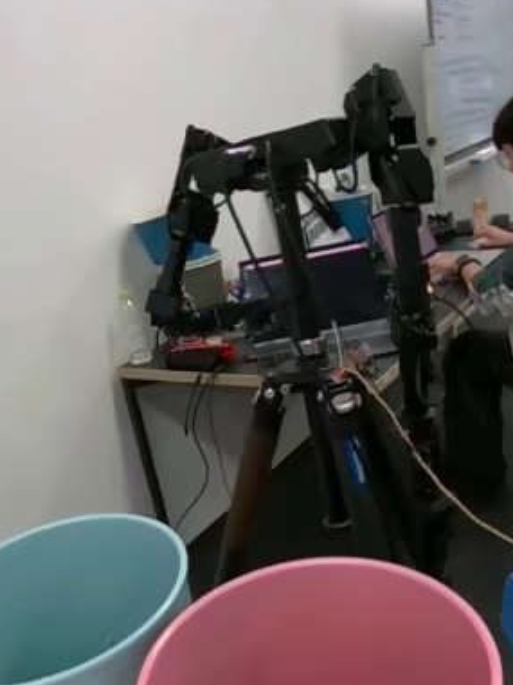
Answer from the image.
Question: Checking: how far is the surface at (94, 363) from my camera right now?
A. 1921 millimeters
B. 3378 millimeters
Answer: A

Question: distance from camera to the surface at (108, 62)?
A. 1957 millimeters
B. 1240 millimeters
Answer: A

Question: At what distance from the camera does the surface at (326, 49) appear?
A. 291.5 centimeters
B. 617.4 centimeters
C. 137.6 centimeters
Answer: A

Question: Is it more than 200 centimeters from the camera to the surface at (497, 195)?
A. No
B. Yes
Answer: B

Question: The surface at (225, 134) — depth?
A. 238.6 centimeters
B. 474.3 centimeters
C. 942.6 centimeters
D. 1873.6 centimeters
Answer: A

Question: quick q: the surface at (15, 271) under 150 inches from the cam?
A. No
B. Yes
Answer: B

